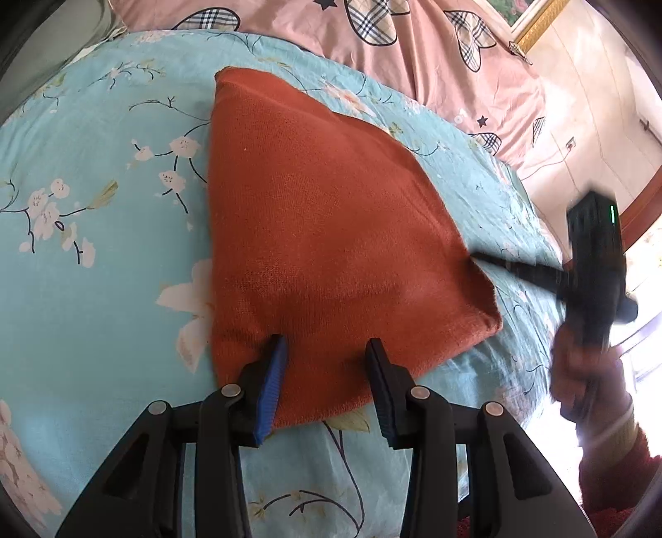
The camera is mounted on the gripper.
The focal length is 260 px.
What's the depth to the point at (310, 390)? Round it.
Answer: 12 centimetres
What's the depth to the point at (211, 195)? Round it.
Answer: 14 centimetres
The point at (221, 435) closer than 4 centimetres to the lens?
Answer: no
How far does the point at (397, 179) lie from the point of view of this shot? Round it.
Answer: 23 centimetres
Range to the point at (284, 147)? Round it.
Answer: 16 centimetres
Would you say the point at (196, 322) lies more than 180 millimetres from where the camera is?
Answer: no
